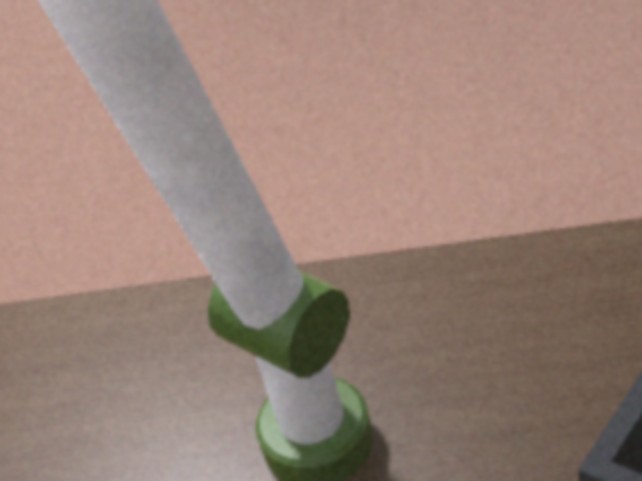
real distance the surface at <267, 229> to the surface at <181, 23>:
222 centimeters
lens-to-surface at <175, 267> distance:
233 centimeters
farther-by the surface at <181, 23> vs the surface at <200, 204>:
220 centimeters
est. distance the surface at <281, 421> to the surface at <283, 371>:
6 centimeters
closest between the surface at <267, 229> and the surface at <281, 421>:
The surface at <267, 229>
the surface at <283, 371> camera range:
79 centimeters
range to the surface at <175, 12>:
289 centimeters
